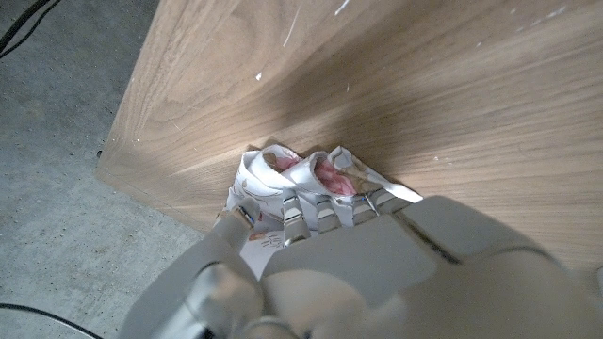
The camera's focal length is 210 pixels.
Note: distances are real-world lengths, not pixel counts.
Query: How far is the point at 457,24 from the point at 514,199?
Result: approx 13 cm
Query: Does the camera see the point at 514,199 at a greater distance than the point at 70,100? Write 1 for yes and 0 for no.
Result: 0
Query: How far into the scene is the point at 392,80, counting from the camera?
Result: That's 12 cm.
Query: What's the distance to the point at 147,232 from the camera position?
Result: Somewhere near 98 cm.
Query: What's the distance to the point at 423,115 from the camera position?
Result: It's about 13 cm away.
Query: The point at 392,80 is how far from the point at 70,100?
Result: It's about 117 cm.
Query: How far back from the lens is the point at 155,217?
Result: I'd say 101 cm.
